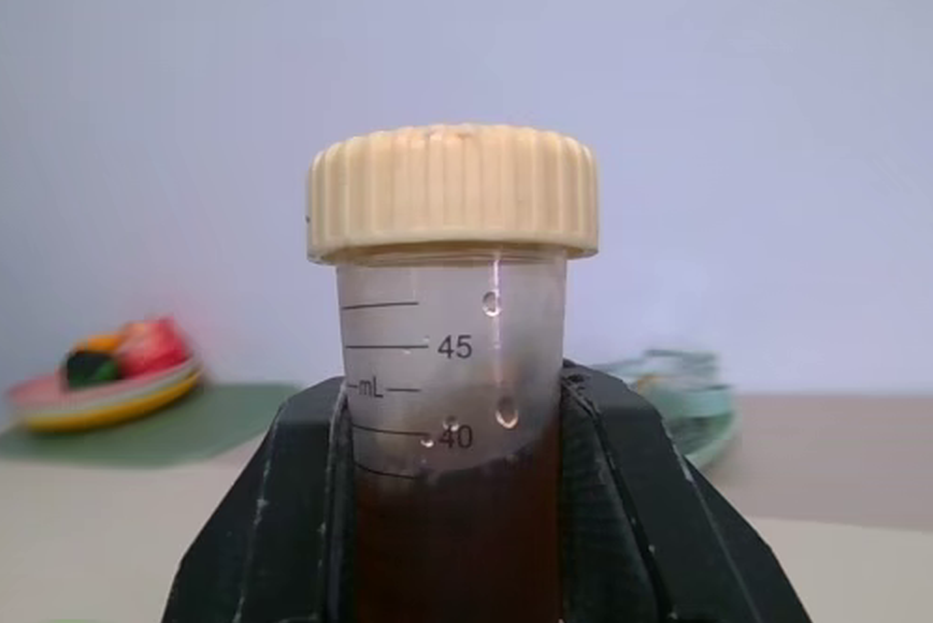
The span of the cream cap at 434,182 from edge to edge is 0.4 inches.
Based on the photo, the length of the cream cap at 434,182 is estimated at 1.2 inches.
